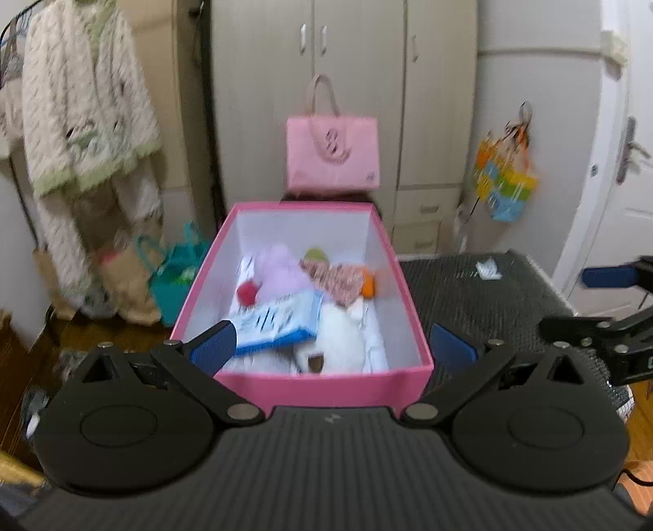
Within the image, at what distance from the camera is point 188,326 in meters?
0.244

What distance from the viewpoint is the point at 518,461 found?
0.036 m

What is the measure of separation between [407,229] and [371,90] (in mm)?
646

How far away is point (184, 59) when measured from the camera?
0.947 m

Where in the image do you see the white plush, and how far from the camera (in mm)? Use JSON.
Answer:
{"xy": [339, 339], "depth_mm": 279}

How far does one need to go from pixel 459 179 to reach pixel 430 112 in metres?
0.362

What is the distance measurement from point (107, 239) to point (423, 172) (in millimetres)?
1407

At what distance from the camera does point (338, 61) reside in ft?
3.051

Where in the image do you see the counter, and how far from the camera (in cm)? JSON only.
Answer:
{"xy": [482, 302], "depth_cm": 42.3}

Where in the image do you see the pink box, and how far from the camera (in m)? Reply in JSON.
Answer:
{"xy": [327, 388], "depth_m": 0.201}

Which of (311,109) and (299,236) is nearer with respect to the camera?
(299,236)

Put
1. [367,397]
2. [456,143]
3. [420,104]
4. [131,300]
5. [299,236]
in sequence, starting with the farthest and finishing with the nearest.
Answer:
[456,143] > [420,104] > [131,300] > [299,236] > [367,397]

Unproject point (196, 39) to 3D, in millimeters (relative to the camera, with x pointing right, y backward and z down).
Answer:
(-581, -988, -924)

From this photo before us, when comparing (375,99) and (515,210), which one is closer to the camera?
(515,210)

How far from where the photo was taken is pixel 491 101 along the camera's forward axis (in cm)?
102.4

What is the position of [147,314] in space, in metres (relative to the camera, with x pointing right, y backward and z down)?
(-0.696, -1.001, 0.237)

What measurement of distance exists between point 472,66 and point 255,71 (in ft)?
2.895

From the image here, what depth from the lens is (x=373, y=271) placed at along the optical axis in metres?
0.427

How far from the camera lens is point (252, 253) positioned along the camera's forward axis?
1.536 ft

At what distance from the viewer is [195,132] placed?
114.4 centimetres

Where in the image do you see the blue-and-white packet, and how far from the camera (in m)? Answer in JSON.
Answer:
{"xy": [282, 323], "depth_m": 0.277}
